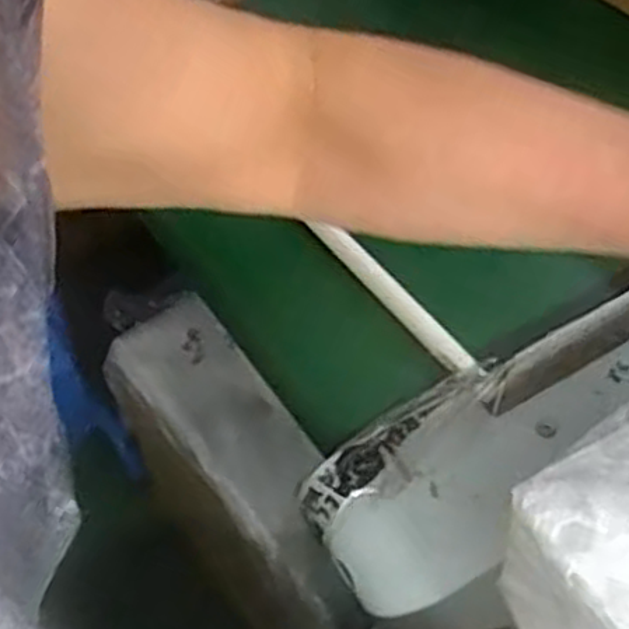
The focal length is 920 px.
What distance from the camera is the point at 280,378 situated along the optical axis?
728 mm

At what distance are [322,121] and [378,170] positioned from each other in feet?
0.086

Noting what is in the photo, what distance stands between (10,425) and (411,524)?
437 millimetres

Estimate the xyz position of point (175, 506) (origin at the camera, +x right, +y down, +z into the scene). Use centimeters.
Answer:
(-17.3, 23.8, 115.4)

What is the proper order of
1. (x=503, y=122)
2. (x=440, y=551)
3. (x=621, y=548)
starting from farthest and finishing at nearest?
(x=440, y=551) > (x=621, y=548) > (x=503, y=122)

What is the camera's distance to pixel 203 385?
1065 mm

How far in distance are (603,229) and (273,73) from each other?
12.1cm

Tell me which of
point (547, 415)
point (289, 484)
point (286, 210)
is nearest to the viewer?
point (286, 210)

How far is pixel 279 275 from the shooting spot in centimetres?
77.1

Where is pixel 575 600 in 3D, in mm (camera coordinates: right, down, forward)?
(122, 134, 443)

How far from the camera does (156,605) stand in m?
1.213

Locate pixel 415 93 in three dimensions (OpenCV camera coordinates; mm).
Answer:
(35, -77, 317)

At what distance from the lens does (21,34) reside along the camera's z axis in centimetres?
21.3

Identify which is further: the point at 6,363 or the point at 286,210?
the point at 286,210

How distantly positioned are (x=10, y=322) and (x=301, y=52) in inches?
5.99

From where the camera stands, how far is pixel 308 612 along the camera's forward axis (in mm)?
931

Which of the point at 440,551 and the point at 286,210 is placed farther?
the point at 440,551

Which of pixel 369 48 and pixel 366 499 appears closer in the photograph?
pixel 369 48

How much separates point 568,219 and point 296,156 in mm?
96

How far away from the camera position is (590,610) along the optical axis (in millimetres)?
436

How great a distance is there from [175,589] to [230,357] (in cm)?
35.7

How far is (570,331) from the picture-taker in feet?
2.243

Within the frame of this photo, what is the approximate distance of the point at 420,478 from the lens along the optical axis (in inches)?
25.03
